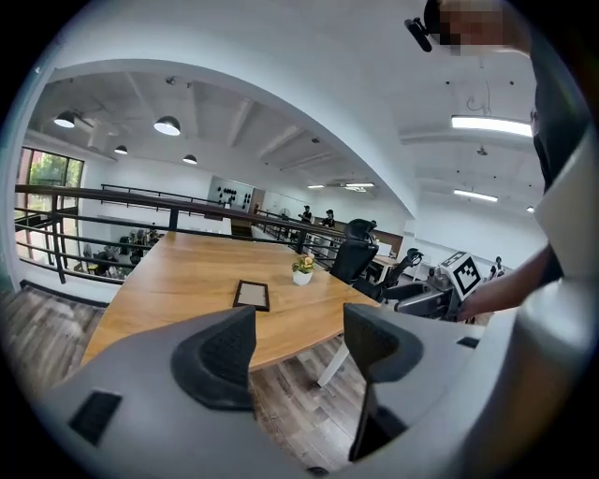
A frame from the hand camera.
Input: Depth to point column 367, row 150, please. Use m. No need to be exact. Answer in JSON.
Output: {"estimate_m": 1.90}
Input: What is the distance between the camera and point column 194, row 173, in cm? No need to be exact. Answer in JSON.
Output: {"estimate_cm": 439}
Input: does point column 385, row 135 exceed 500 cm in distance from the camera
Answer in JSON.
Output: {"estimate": false}
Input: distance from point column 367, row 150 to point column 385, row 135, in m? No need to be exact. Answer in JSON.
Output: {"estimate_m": 0.88}
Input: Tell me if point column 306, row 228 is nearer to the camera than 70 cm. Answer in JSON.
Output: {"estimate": false}
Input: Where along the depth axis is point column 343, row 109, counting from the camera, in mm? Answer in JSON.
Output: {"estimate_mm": 1486}
